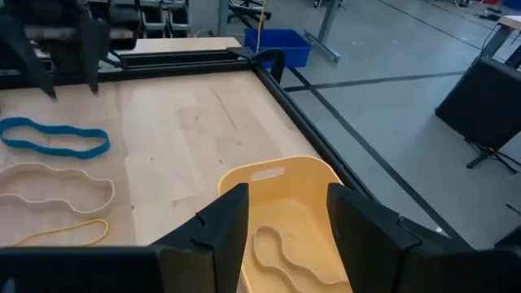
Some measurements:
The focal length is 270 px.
Along the line the hand is pointing, how far ahead of the fingertips does the yellow bin at [291, 264] lie, in millimeters? Roughly 141 mm.
Before grasping the yellow bin at [291, 264], does the gripper need to go left? Reply YES or NO. NO
In the wrist image, what vertical offset does the yellow bin at [291, 264] have from the end effector's pointing axis, in millimeters? 176 mm down in the tool frame.
